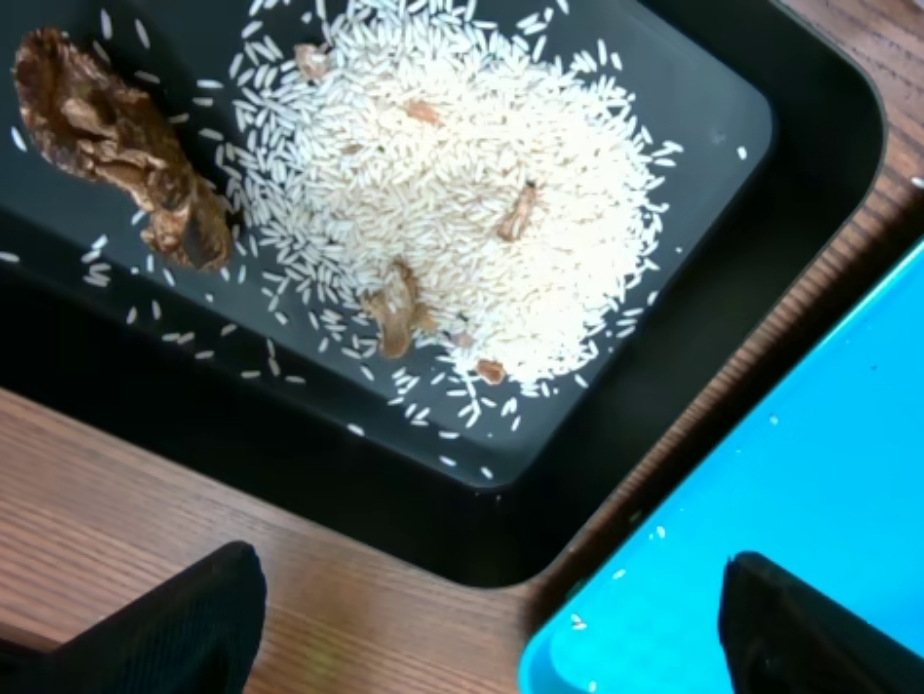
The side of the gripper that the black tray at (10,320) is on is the left.
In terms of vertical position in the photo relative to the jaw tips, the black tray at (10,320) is further up.
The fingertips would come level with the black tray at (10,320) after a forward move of 10 cm.
